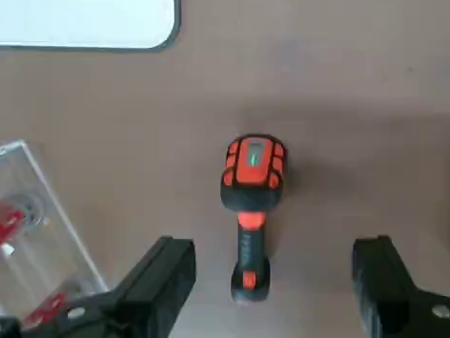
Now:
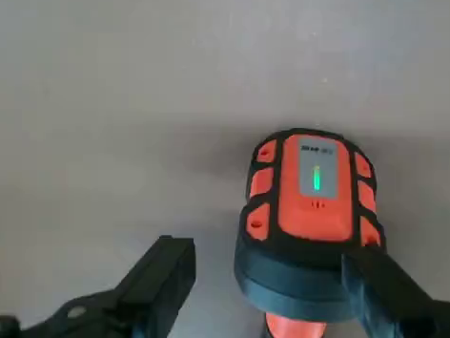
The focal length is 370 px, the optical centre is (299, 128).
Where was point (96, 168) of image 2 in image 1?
[155, 162]
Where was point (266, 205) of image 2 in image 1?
[231, 172]
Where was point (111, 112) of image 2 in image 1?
[159, 135]
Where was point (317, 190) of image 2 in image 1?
[252, 163]
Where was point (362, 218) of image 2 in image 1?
[272, 173]
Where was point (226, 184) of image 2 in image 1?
[218, 164]
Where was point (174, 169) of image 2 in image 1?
[193, 159]
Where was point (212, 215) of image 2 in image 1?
[213, 179]
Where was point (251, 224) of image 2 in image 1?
[225, 179]
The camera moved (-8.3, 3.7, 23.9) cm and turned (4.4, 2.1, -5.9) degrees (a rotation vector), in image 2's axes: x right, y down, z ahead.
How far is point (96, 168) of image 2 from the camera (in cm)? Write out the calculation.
Match in image 1: (155, 162)
Lens distortion: small
Corrected for the turn = (155, 162) rotated by (-4.4, -2.1, 5.9) degrees = (134, 175)
Parallax in x = 134 - 96 = 38 px
Pixels from centre = 134 - 299 = -165 px
Depth = (focal length × move right - pixels from centre × move ahead) / parallax = (370 × (-8.3) - (-165) × 23.9) / 38 = (-3071 - (-3943.5)) / 38 = 872.5 / 38 = 23.0 cm
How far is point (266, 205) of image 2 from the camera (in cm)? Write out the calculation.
Match in image 1: (231, 172)
Lens distortion: small
Corrected for the turn = (231, 172) rotated by (-4.4, -2.1, 5.9) degrees = (210, 193)
Parallax in x = 210 - 266 = -56 px
Pixels from centre = 210 - 299 = -89 px
Depth = (focal length × move right - pixels from centre × move ahead) / parallax = (370 × (-8.3) - (-89) × 23.9) / (-56) = (-3071 - (-2127.1)) / (-56) = -943.9 / (-56) = 16.9 cm
